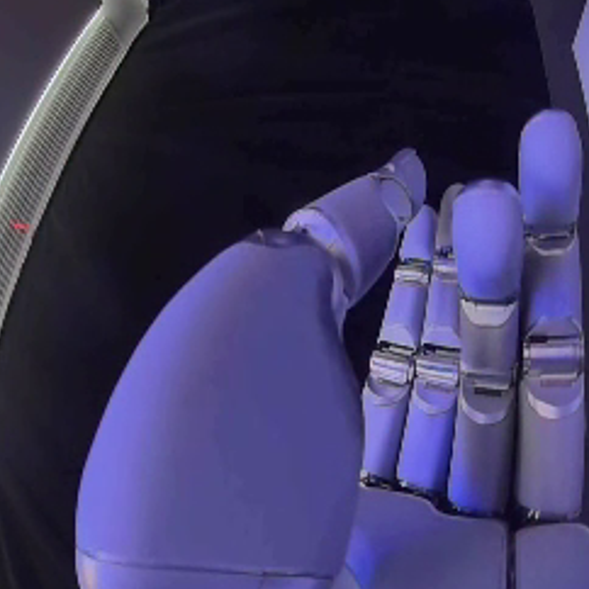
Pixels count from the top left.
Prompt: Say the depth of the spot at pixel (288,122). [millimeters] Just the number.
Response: 823

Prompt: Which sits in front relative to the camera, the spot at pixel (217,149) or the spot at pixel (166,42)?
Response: spot at pixel (217,149)

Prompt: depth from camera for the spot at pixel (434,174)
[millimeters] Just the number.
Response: 647

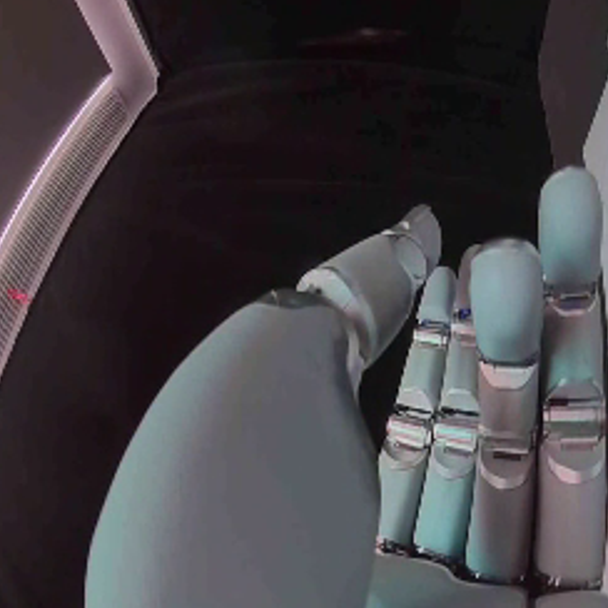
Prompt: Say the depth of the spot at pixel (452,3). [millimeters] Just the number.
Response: 907

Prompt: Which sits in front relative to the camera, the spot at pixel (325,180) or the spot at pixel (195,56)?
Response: spot at pixel (325,180)

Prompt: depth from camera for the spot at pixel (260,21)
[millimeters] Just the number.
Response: 1267

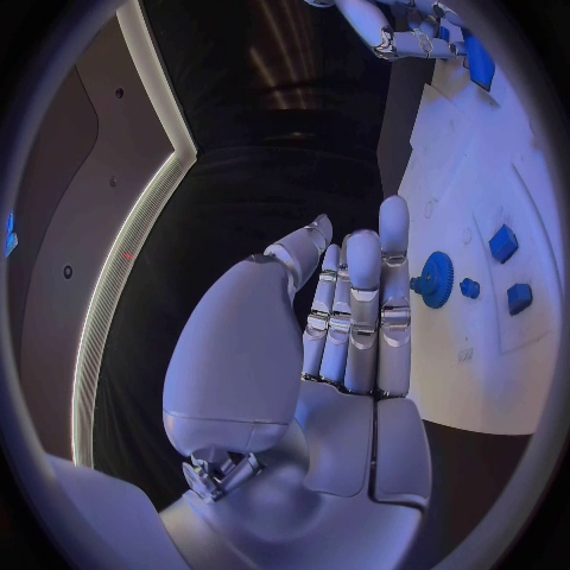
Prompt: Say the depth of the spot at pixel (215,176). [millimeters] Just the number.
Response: 1124

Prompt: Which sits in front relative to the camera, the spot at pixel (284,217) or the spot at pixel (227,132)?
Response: spot at pixel (284,217)

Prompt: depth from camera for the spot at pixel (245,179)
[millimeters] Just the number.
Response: 1001

